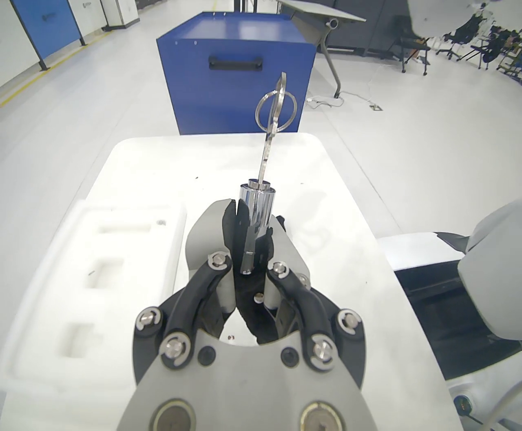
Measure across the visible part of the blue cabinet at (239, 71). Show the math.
Actual span ≈ 40.5 cm
Edge pixels: (164, 74), (311, 70)
Apparent span = √((311 - 164)² + (74 - 70)²) = 147 px
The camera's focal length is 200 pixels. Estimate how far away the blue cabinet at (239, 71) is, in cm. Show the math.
Distance = focal length × actual span / apparent span = 200 × 40.5 / 147 = 55.1 cm
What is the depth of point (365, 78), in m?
2.755
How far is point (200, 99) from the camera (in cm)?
57.2
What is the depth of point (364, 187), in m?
1.385
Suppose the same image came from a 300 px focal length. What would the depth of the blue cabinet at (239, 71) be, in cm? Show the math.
Distance = focal length × actual span / apparent span = 300 × 40.5 / 147 = 82.7 cm
